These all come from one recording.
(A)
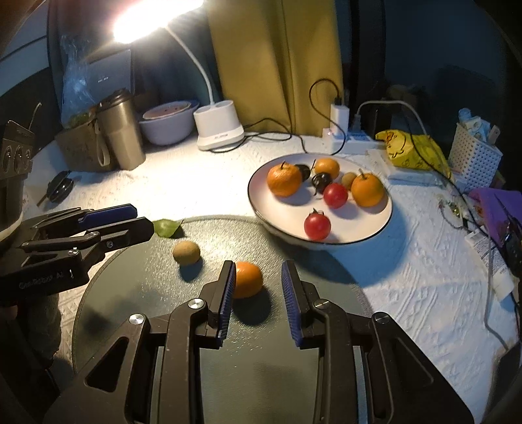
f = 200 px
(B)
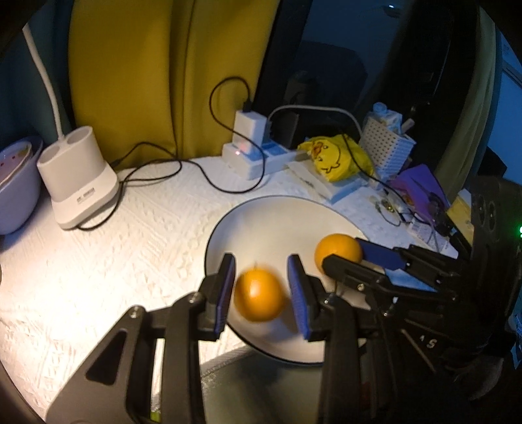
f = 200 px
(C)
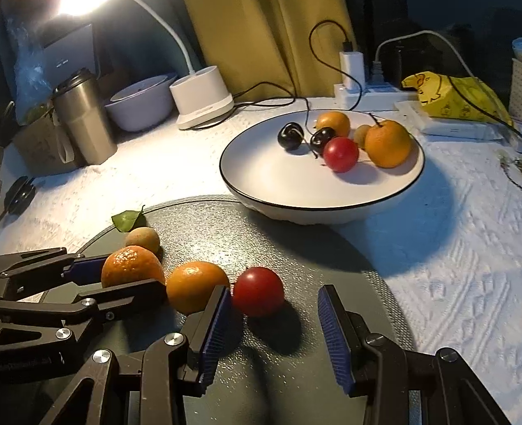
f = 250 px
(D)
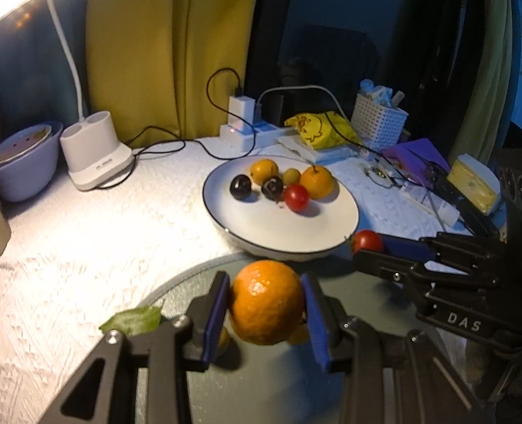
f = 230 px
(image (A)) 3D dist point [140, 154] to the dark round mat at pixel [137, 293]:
30.7 cm
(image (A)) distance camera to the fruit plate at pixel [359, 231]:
20.0 cm
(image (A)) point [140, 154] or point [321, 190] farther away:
Point [140, 154]
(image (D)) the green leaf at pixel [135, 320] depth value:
14.5 cm
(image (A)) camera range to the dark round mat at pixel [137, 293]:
17.0 cm
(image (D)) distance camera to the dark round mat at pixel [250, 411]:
11.1 cm
